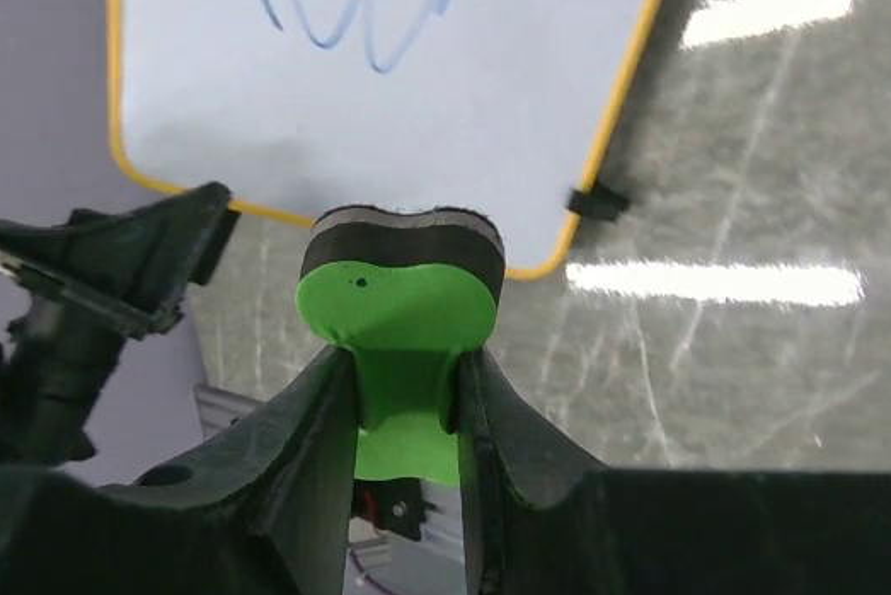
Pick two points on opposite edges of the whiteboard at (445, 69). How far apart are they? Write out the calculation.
True span: about 28.7 cm
Edges: (111, 69), (632, 69)
Span in the image = 632 - 111 = 521 px
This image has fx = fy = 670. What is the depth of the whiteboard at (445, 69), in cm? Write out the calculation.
Depth = focal length * true span / span in the image = 670 * 28.7 / 521 = 36.9 cm
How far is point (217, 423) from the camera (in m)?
0.831
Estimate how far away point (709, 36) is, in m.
0.343
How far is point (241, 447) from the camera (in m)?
0.084
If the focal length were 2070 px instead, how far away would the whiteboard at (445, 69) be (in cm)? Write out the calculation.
Depth = focal length * true span / span in the image = 2070 * 28.7 / 521 = 114.0 cm
